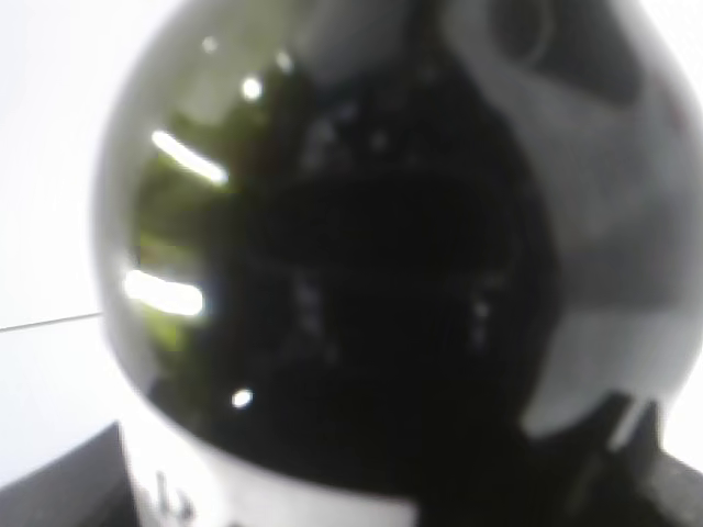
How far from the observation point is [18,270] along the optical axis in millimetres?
339

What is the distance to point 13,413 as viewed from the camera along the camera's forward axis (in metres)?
0.343

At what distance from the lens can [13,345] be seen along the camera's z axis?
33.8cm

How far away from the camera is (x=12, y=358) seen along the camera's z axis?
339mm

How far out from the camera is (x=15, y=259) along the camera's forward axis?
1.109 ft

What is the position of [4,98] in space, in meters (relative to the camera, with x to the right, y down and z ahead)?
(-0.214, -0.092, 0.332)

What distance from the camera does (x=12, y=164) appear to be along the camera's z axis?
0.335m

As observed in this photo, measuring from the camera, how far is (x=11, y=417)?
0.343 meters

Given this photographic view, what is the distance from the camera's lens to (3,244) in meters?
0.335

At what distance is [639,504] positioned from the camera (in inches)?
2.64
